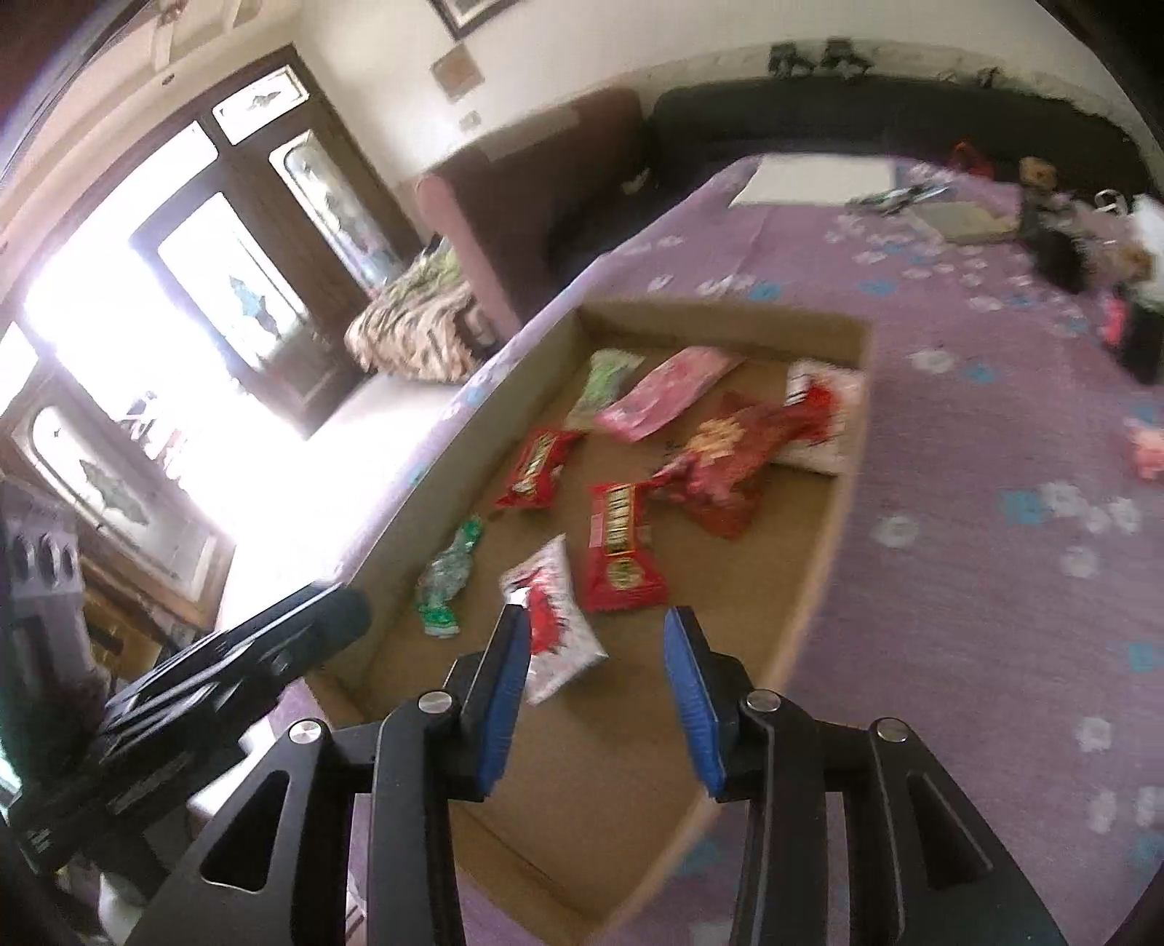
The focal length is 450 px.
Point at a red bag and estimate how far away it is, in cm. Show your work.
Pixel: (624, 579)
Edges: (625, 483), (625, 609)
Apparent size = 609 - 483 = 126 px
Actual size ~ 5.7 cm
Depth = focal length * actual size / apparent size = 450 * 5.7 / 126 = 20.4 cm
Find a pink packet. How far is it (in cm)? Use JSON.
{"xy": [684, 375], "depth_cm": 24.0}
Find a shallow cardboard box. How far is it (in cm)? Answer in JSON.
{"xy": [596, 809], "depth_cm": 14.5}
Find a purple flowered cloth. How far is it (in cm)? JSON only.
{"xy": [931, 635], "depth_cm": 13.3}
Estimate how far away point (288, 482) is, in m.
2.259
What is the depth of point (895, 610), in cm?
14.6
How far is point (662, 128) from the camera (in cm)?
121.4
